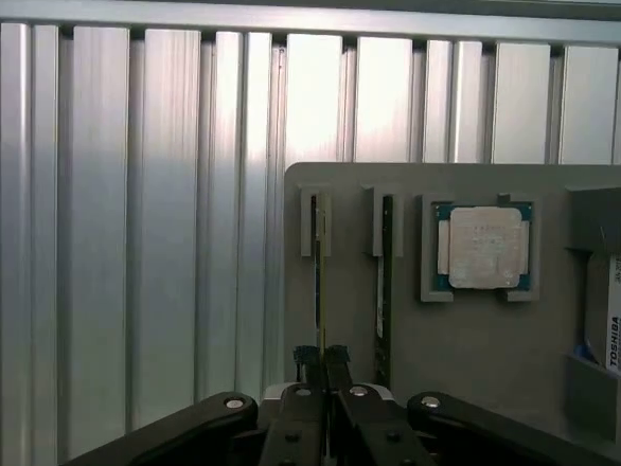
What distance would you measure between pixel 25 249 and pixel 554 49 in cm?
32.8

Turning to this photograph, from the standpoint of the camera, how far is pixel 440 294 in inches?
8.84

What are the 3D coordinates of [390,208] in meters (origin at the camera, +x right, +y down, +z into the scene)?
(0.040, -0.012, 0.209)

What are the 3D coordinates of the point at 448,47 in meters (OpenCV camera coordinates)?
(0.079, -0.107, 0.239)

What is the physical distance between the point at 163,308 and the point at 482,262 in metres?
0.18

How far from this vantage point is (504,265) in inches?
8.79

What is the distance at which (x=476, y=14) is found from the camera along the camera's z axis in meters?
0.24

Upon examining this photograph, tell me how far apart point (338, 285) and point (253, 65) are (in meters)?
0.13

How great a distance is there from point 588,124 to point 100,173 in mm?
283

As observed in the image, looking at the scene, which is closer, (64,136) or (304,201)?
(304,201)

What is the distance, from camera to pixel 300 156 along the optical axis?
0.24 metres

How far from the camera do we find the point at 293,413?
0.314 feet

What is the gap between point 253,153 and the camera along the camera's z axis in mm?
237

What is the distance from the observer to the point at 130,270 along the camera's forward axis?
0.24 meters

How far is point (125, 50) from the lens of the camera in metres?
0.23

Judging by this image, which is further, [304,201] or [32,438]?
[32,438]

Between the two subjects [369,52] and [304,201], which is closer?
[304,201]

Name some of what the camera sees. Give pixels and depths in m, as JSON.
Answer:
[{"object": "square silver processor", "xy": [484, 246], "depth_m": 0.222}, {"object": "holder", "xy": [471, 344], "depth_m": 0.237}]
